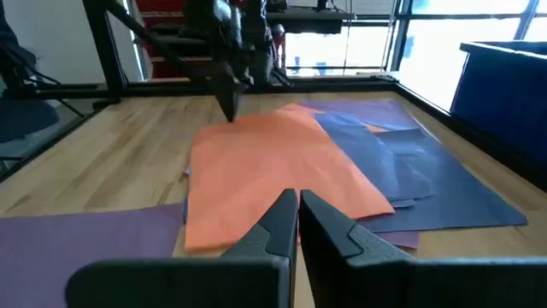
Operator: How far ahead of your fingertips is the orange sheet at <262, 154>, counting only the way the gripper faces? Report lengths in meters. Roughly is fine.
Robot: 0.32m
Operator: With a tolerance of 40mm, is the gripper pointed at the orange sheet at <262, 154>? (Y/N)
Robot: N
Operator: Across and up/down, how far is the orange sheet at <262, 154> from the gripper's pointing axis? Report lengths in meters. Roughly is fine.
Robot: Left: 0.03m; down: 0.10m
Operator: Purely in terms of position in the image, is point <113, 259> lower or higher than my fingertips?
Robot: Lower
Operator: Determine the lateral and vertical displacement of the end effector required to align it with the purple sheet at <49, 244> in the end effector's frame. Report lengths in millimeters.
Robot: Left: 242mm; down: 130mm
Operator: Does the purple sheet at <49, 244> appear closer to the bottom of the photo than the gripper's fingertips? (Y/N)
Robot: Y
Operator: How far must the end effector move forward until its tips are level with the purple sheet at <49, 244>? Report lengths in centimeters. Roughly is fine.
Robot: 14cm
